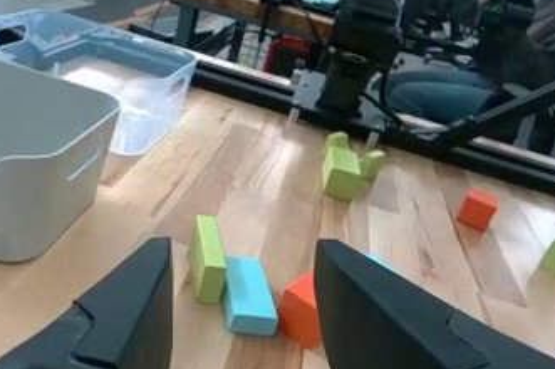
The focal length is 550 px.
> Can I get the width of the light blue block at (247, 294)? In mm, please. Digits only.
31
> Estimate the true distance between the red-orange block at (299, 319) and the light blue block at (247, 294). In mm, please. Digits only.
36
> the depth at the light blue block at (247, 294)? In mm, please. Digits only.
349
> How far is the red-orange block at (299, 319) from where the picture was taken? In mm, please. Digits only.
337
